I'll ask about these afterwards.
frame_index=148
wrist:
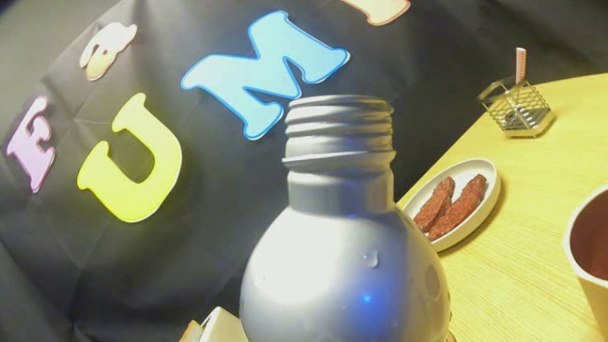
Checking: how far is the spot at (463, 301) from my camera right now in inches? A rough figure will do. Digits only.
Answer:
11
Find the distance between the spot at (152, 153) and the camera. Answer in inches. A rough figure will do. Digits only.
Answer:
28
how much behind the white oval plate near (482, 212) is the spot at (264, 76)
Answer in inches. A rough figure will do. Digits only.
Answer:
15
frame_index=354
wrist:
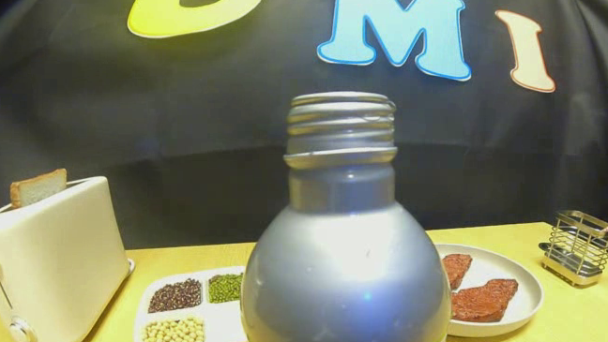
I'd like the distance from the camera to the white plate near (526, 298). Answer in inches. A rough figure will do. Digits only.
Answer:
10
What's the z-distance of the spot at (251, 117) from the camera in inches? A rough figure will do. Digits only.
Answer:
20
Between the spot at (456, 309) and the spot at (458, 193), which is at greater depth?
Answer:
spot at (458, 193)
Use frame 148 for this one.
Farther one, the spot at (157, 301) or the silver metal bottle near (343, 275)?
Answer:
spot at (157, 301)
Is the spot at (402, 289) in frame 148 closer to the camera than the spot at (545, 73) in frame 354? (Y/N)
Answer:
Y
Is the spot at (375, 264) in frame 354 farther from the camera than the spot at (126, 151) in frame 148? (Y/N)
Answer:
N
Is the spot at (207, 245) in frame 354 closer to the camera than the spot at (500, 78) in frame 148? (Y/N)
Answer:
Y
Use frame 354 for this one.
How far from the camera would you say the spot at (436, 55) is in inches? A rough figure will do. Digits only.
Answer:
22
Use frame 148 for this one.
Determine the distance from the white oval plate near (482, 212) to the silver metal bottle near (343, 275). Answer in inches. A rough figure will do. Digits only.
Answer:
14
